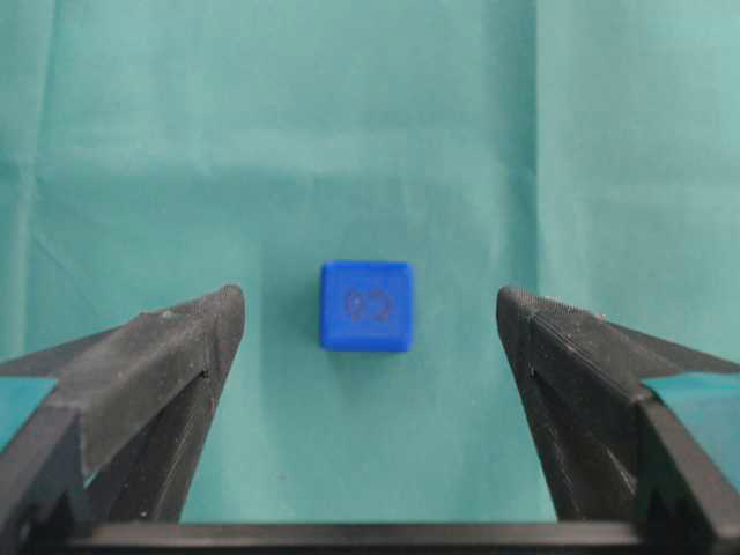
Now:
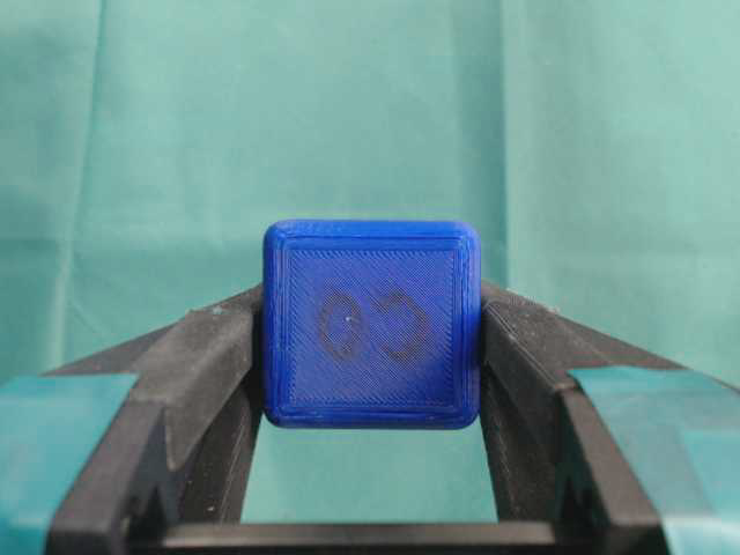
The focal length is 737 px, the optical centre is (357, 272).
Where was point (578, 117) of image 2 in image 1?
[622, 24]
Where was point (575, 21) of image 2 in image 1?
out of view
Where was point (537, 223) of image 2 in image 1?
[572, 147]
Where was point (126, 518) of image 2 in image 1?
on the gripper
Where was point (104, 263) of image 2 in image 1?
[72, 190]
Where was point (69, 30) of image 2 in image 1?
out of view
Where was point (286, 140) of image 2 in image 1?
[281, 49]
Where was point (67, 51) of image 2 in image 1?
out of view
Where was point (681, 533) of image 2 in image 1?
on the gripper
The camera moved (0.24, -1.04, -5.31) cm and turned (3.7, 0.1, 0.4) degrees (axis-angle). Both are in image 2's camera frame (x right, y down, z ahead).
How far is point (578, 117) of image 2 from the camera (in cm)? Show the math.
Match in image 1: (622, 24)
Lens distortion: small
Corrected for the turn = (622, 24) rotated by (-3.7, -0.1, -0.4) degrees = (614, 74)
Parallax in y = 74 − 117 = -43 px
Pixels from centre = 74 − 272 = -198 px
Depth = (focal length × move down − pixels from centre × move ahead) ÷ parallax = (737 × (-1.04) − (-198) × (-5.31)) ÷ (-43) = (-766.48 − 1051.38) ÷ (-43) = -1817.86 ÷ (-43) = 42.3 cm
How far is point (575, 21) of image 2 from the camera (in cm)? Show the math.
Match in image 1: out of view, so can't triangulate
Depth ≈ 43.5 cm
